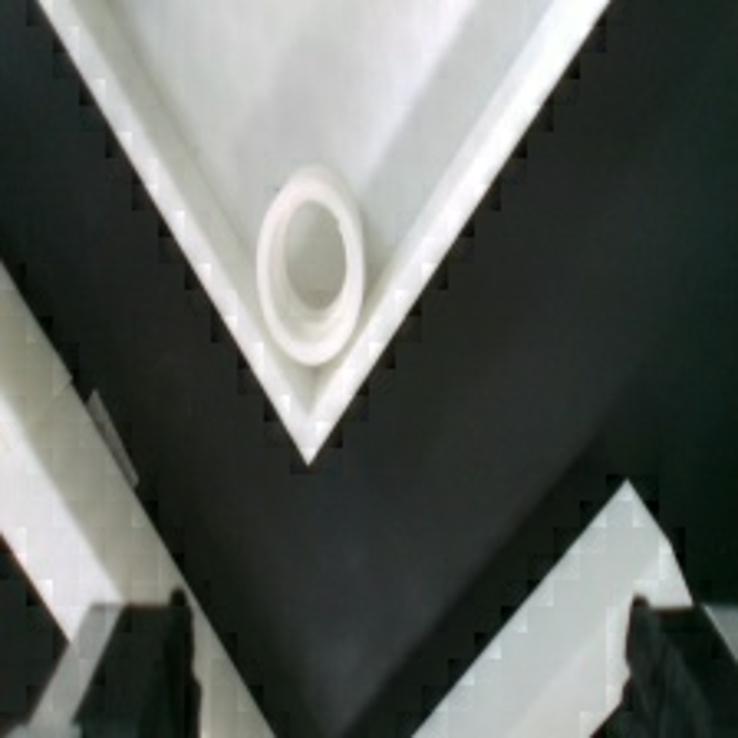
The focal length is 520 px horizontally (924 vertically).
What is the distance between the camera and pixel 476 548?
8.27 inches

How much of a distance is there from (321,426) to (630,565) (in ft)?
0.384

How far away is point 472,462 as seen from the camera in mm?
204

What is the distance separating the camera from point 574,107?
0.183 metres

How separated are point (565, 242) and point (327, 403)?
0.093 metres

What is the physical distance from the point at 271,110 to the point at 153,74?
0.041 metres

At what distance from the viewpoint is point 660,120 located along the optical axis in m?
0.184

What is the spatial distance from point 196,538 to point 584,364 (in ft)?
0.510

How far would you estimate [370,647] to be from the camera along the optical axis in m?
0.216

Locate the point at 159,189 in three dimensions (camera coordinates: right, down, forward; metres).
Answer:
(-0.069, -0.032, 0.168)

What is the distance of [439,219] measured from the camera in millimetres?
176

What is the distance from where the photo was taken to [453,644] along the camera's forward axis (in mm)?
217

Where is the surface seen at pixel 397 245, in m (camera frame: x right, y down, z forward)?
(0.008, -0.024, 0.191)

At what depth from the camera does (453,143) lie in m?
0.185

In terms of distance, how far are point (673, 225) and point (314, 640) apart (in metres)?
0.164

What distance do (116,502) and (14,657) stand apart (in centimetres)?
6.5

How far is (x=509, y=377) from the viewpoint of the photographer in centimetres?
19.9

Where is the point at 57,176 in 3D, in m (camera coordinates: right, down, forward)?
(-0.111, -0.037, 0.183)
